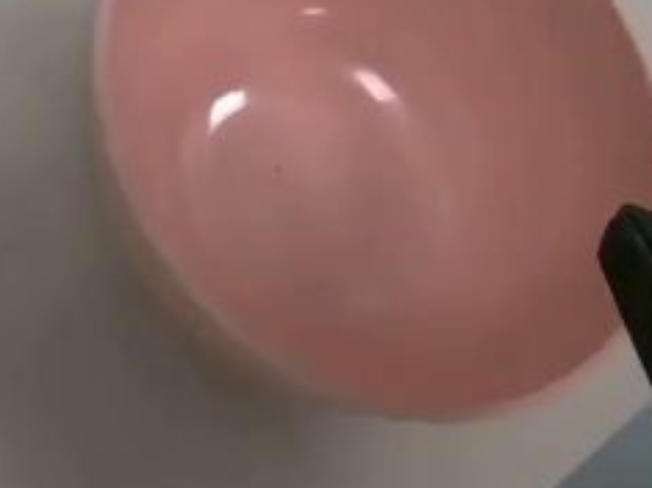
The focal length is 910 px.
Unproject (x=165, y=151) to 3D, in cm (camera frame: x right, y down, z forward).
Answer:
(-4.7, -2.7, 26.0)

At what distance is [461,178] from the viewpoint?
0.285 metres

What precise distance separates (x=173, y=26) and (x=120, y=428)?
0.114m

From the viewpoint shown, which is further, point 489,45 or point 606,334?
point 489,45

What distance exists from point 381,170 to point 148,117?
0.079m

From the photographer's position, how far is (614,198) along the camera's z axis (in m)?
0.247

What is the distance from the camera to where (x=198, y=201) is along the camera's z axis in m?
0.267

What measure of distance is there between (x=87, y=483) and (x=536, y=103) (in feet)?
0.547

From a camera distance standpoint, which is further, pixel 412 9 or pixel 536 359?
pixel 412 9

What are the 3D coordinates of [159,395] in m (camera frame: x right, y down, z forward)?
(-0.047, 0.043, 0.251)

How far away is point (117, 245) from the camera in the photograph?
25.9cm

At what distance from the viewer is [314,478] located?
0.861 ft

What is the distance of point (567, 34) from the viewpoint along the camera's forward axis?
0.885ft

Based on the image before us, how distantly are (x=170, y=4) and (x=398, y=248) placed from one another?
0.098 metres

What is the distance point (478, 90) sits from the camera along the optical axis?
287 millimetres

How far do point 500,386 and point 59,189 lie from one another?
5.27 inches

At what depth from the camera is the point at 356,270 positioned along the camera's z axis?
277 millimetres

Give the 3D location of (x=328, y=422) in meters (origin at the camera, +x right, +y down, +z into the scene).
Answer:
(0.000, 0.053, 0.270)

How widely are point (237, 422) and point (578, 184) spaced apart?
11.4 centimetres

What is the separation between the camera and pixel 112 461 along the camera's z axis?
0.240m
